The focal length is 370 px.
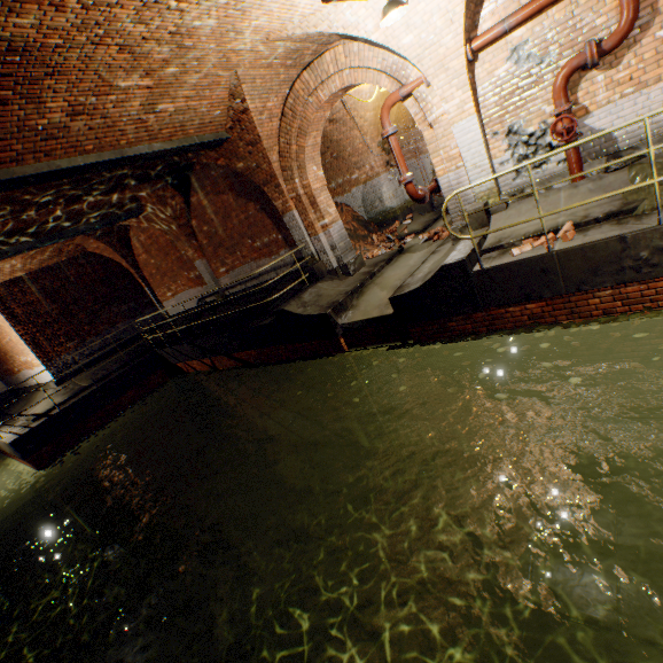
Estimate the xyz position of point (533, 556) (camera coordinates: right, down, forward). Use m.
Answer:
(3.67, 4.09, 6.49)

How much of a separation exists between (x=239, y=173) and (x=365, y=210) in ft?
19.1

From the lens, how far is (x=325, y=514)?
9.75m

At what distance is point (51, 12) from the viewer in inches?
149

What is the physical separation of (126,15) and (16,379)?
19.3 metres

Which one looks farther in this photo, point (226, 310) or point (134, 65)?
point (226, 310)

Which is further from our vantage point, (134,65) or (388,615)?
(388,615)

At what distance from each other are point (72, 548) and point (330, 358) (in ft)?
41.1

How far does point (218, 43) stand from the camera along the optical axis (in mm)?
5725

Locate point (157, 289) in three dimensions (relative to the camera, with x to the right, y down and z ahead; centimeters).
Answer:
(-768, -184, 1646)

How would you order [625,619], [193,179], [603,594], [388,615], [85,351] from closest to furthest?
[625,619]
[603,594]
[388,615]
[193,179]
[85,351]

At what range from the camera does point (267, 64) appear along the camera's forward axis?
7245mm

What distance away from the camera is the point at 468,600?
256 inches

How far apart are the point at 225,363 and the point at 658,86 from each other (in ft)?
38.3

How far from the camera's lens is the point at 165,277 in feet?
51.2

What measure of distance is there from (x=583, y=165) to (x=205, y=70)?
263 inches

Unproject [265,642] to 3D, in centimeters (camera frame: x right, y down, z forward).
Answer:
(-136, 646, 751)

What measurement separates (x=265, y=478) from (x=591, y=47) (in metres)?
12.8

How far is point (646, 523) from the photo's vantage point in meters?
5.91

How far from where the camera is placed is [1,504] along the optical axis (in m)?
17.8

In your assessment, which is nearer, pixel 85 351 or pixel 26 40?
pixel 26 40

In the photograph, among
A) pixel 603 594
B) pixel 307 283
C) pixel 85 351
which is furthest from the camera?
pixel 85 351

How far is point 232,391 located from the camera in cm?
1285
